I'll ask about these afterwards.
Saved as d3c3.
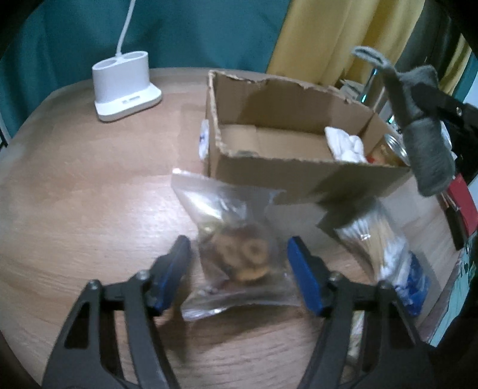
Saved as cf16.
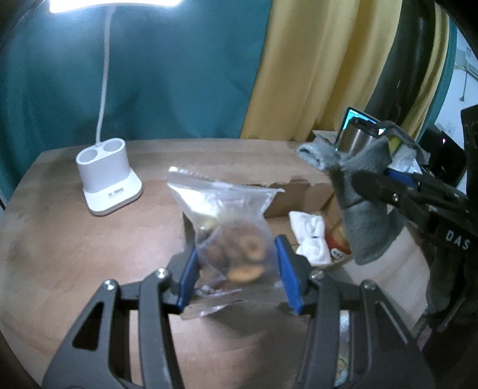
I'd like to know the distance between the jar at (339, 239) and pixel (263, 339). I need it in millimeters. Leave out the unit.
162
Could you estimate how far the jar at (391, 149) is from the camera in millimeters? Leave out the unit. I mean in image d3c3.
152
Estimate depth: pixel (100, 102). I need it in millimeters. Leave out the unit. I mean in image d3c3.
192
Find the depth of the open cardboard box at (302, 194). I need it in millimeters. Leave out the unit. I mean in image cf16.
269
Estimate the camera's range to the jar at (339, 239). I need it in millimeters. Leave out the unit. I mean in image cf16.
219
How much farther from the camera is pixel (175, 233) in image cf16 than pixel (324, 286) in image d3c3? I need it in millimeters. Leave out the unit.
170
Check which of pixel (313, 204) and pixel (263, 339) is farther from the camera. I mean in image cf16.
pixel (313, 204)
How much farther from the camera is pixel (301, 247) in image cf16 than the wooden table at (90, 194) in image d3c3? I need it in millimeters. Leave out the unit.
101
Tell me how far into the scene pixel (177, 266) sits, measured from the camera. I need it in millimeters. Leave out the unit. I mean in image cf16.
82
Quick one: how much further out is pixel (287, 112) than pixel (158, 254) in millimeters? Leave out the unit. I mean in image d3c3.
86
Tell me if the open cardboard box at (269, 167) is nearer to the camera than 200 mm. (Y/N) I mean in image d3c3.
Y
